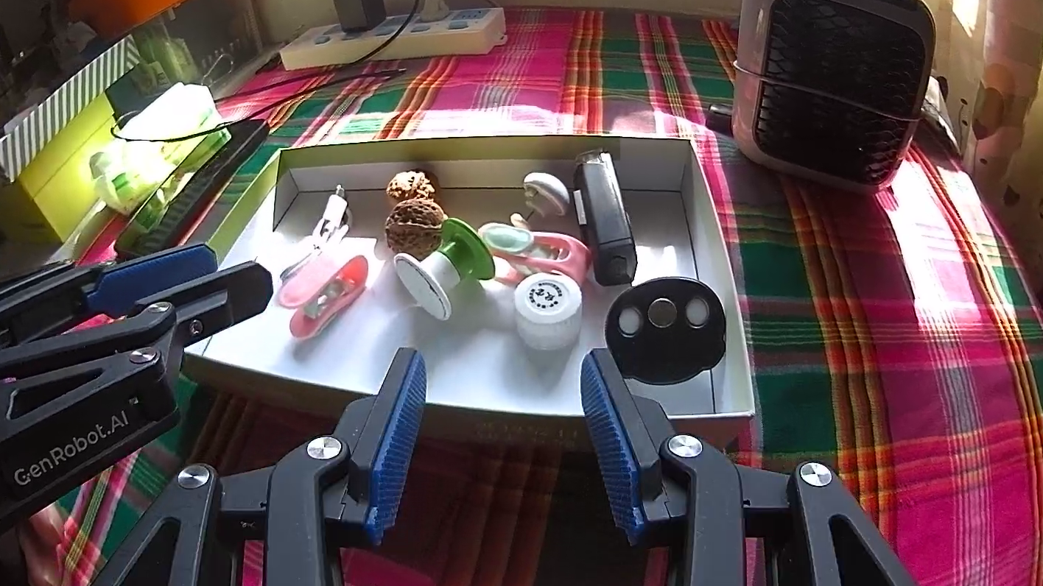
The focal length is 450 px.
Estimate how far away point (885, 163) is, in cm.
18.5
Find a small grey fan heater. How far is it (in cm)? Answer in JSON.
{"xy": [835, 43], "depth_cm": 16.5}
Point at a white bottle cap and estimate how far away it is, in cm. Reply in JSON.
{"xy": [549, 302], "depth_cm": 17.5}
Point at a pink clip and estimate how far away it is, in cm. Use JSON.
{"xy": [324, 286], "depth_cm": 18.9}
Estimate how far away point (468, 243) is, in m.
0.191
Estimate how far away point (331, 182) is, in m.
0.270
